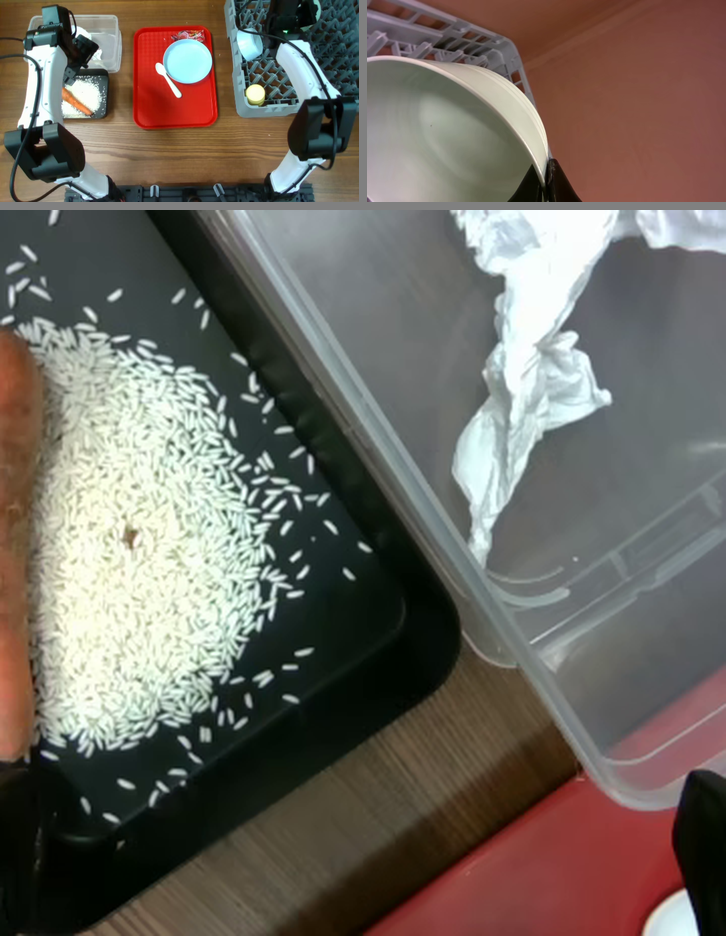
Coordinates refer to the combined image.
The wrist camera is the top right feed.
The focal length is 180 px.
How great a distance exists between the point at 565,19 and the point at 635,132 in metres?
0.331

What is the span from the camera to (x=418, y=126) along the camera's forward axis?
12.9 centimetres

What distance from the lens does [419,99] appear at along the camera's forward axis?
0.397 feet

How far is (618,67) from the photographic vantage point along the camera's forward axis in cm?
48.4

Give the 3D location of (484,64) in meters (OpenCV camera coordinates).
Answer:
(-0.131, -0.078, 0.396)

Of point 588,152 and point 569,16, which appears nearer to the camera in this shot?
point 569,16

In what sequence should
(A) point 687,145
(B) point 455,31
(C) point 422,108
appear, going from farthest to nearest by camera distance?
(A) point 687,145 > (B) point 455,31 > (C) point 422,108

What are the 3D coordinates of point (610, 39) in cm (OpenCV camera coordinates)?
(17.9, -16.8, 49.4)

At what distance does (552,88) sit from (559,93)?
28 mm

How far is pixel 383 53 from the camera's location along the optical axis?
0.270 meters

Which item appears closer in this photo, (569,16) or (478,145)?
(478,145)

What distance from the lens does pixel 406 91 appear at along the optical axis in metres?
0.112

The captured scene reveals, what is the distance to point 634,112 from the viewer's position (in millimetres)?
464

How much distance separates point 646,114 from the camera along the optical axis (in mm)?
453

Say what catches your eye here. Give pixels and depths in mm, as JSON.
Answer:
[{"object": "mint bowl", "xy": [440, 140], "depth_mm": 137}]

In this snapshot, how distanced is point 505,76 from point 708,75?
46.9 centimetres

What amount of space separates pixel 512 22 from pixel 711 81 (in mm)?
460

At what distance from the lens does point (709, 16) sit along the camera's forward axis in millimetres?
411
